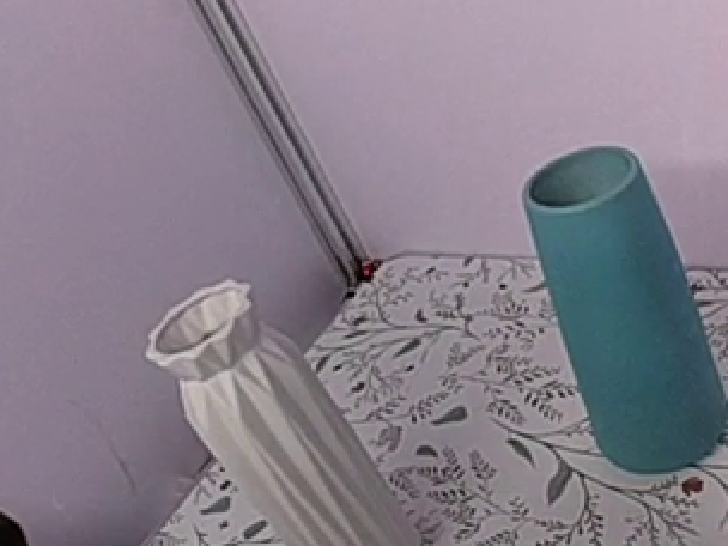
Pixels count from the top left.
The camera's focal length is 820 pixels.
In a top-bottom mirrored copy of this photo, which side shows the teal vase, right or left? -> Right
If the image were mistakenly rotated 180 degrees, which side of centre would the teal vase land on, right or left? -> Left
